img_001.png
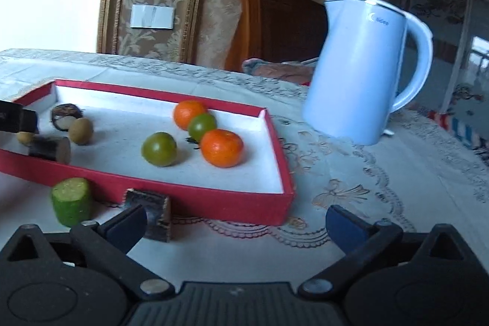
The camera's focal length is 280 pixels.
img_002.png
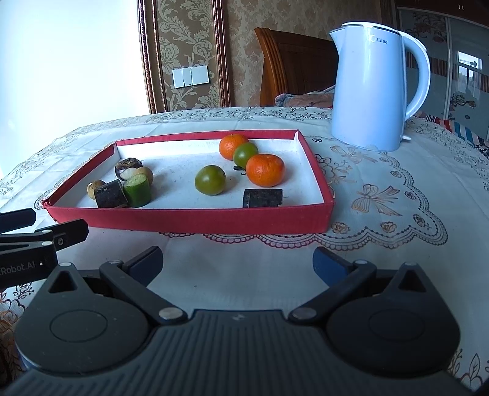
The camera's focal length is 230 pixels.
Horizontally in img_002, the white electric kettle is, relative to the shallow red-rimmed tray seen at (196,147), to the right.
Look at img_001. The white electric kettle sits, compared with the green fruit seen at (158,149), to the right in the photo.
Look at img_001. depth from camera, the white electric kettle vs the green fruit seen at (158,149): farther
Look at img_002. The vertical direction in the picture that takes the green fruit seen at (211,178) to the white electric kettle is up.
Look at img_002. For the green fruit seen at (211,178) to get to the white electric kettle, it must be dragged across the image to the right.
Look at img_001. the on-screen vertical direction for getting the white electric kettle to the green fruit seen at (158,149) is down
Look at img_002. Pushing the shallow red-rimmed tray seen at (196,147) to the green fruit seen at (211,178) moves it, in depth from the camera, closer
